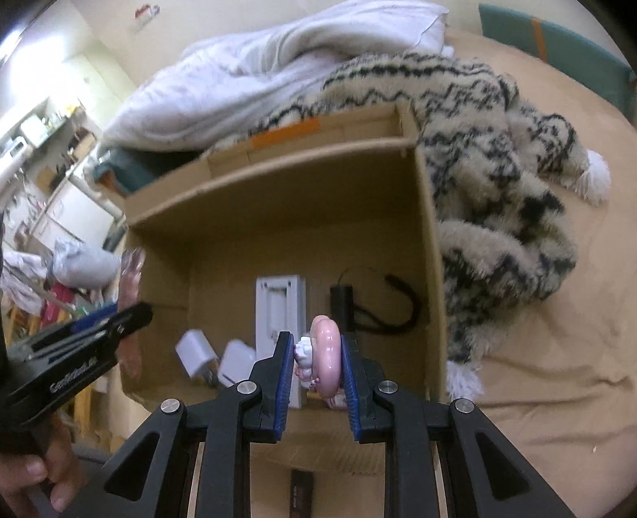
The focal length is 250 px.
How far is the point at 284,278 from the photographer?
225 mm

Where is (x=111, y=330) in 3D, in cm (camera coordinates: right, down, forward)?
(-12.0, 3.9, 10.5)

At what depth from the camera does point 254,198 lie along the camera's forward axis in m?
0.190

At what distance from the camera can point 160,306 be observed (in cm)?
24.5

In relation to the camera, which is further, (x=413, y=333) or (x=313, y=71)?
(x=313, y=71)

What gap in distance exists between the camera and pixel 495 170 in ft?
0.556

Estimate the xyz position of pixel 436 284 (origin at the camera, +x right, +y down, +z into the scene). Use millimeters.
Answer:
(56, 11, 110)

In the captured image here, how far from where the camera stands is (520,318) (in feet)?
0.546

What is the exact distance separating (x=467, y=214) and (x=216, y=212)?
0.225 m

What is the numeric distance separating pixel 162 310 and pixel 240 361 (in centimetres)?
11.4

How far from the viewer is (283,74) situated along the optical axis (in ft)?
1.508

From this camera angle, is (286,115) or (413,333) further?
(286,115)

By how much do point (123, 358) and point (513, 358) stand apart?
0.329 metres

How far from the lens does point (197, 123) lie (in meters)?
0.424

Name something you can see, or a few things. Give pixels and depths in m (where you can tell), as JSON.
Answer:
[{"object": "strap", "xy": [415, 308], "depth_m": 0.196}, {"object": "tan bed", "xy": [565, 361]}, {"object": "pink ring-shaped toy", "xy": [326, 353]}, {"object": "box", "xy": [279, 173], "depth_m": 0.156}, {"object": "patterned fuzzy blanket", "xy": [483, 156], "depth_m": 0.183}, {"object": "black stick", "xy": [301, 500]}]

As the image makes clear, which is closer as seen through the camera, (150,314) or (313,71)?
(150,314)

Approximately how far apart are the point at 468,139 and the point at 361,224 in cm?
14.6

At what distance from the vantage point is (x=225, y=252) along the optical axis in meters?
0.280
